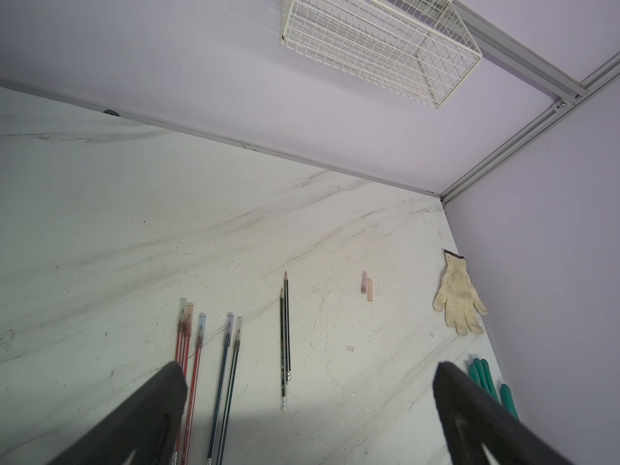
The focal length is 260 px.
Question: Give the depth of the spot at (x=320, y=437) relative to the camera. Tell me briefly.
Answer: It's about 42.7 centimeters away.

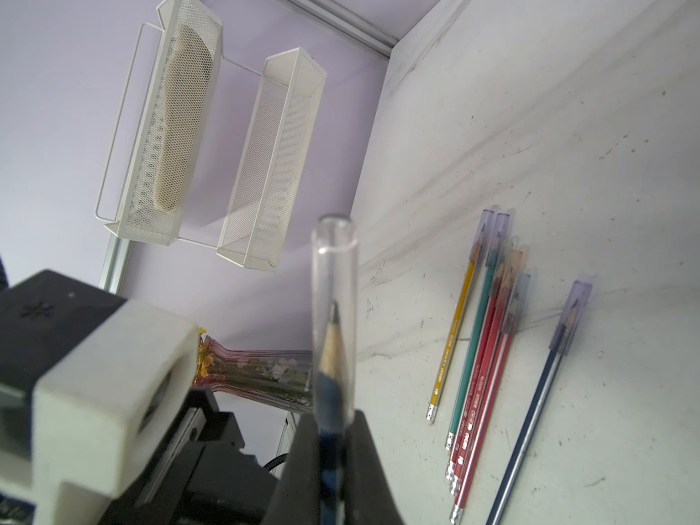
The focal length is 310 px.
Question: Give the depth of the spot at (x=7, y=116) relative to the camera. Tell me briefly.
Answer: It's about 44.0 centimeters away.

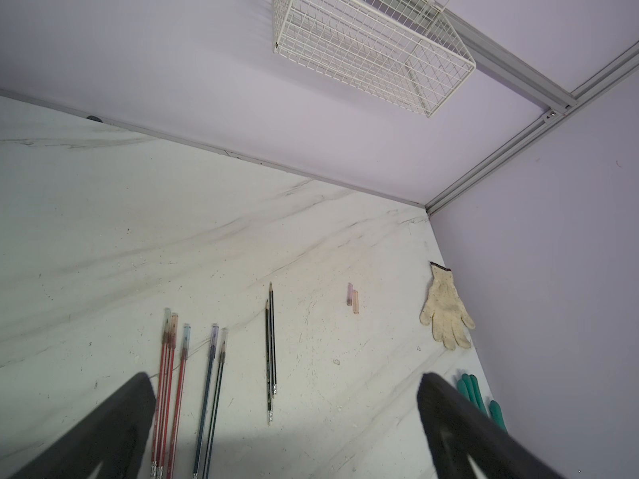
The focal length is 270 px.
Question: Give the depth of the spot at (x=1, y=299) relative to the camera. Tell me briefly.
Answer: It's about 31.5 centimeters away.

